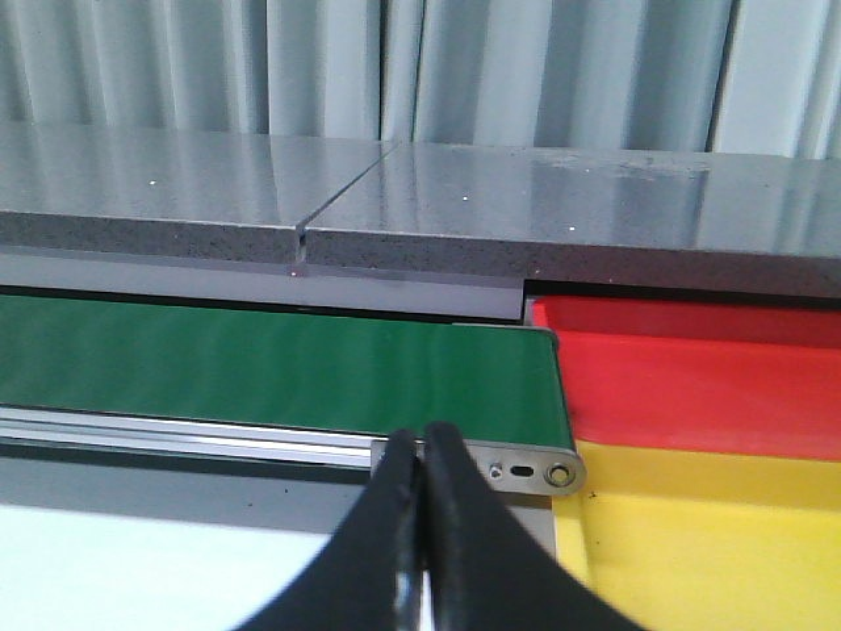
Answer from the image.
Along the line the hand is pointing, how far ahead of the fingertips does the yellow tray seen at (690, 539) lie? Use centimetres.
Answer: 21
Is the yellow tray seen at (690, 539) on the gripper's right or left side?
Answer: right
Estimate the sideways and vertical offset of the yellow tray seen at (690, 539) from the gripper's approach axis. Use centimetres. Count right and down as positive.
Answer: [15, 19]
